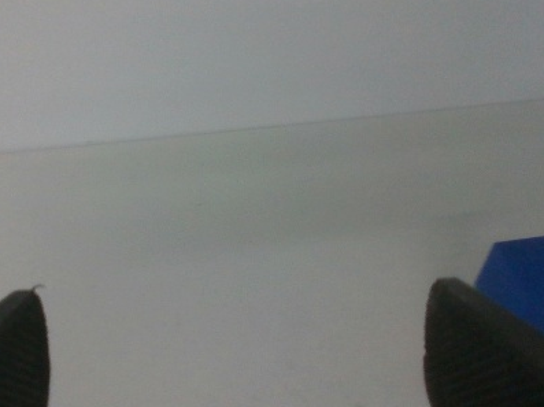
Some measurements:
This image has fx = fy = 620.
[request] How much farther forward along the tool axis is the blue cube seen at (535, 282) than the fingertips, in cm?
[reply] ~26.7 centimeters.
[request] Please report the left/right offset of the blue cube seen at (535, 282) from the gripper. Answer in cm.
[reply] 21.3 centimeters to the right.
